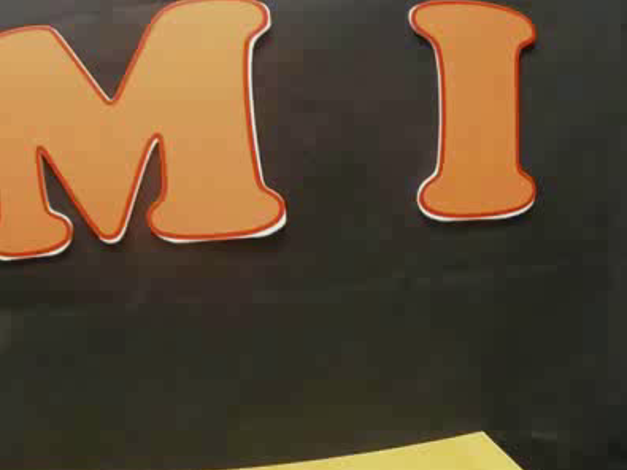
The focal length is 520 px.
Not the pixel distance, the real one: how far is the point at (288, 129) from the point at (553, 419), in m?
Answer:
Around 0.574 meters.
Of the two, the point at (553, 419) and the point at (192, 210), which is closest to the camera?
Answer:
The point at (192, 210).
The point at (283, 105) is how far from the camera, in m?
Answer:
Around 0.539 meters.
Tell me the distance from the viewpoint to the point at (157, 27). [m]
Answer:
Around 0.505 meters.
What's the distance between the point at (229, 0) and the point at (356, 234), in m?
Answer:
Around 0.333 meters.
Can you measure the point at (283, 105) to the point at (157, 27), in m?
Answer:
Around 0.172 meters.
